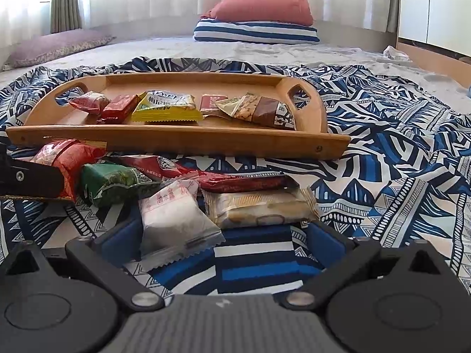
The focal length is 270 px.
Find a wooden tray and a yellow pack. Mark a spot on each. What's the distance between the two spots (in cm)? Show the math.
Wooden tray: at (170, 142), depth ≈ 23.8 cm
Yellow pack: at (167, 109), depth ≈ 27.8 cm
Offset in the image plane ≈ 4.1 cm
Depth offset = 27.8 - 23.8 = 4.0 cm
Total distance = sqrt(offset in the image plane^2 + depth offset^2) = sqrt(4.1^2 + 4.0^2) = 5.7 cm
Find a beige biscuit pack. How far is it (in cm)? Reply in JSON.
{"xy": [259, 206], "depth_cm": 15.5}
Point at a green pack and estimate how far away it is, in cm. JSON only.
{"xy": [110, 183], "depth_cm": 15.9}
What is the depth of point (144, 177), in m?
0.179
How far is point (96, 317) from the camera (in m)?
0.046
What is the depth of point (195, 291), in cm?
11.6
